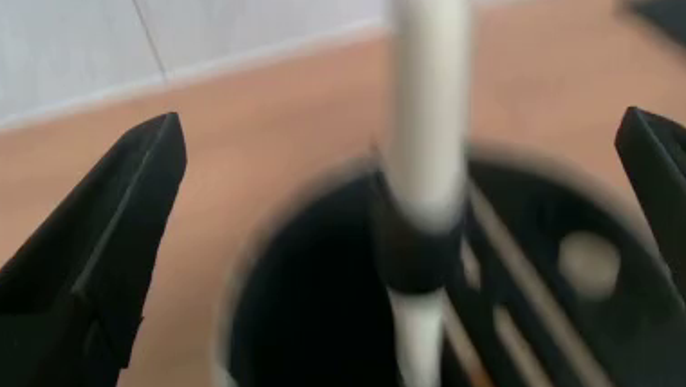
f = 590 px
**Question:** Estimate, in the real 3D scene, the distance from pixel (159, 351) to pixel (165, 80). Measure in inches. Return JSON.
**Answer:** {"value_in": 13.0}

**Question:** Estimate, in the real 3D scene, the distance from pixel (517, 315) to pixel (555, 18). Measure in inches. Return JSON.
**Answer:** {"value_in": 22.4}

**Question:** Estimate, in the real 3D scene, the distance from pixel (248, 304) to pixel (569, 355). Measure in inches. Return JSON.
**Answer:** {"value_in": 3.8}

**Question:** Pixel (159, 351) — depth (inches)? Return JSON.
**Answer:** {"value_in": 15.7}

**Question:** Give the depth of pixel (517, 315) relative to the camera. Measure in inches. Return JSON.
**Answer:** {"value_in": 6.9}

